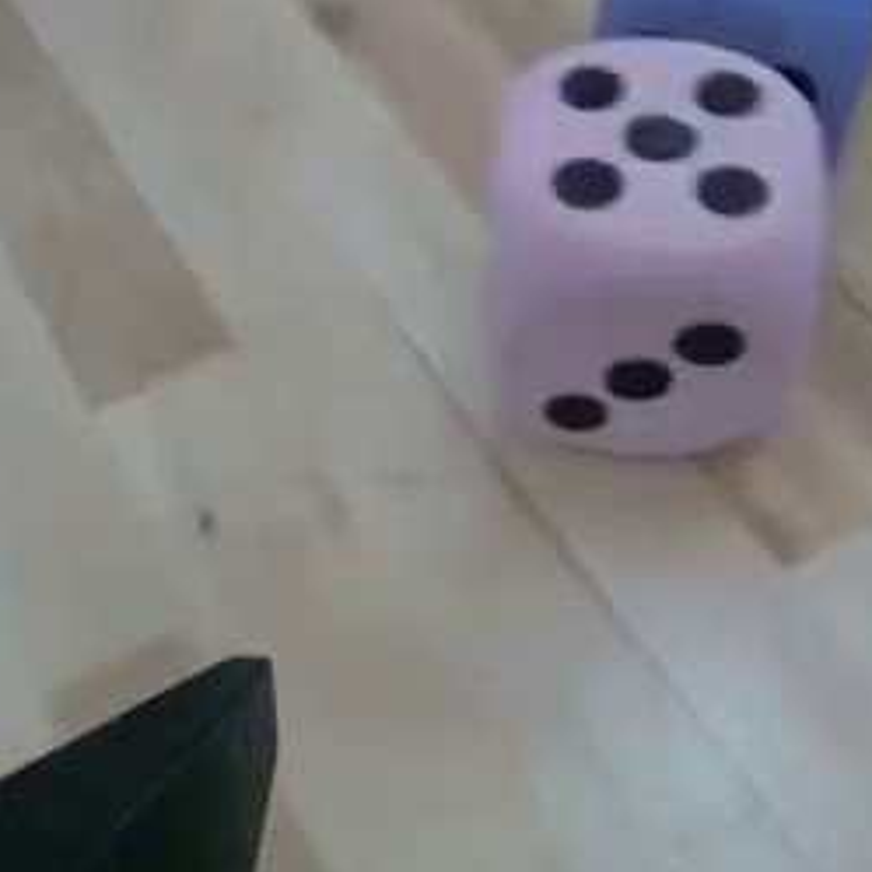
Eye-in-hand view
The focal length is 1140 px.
[INFO] required jaw opening for the pink die: 7.6 centimeters.
[INFO] range to the pink die: 26.2 centimeters.
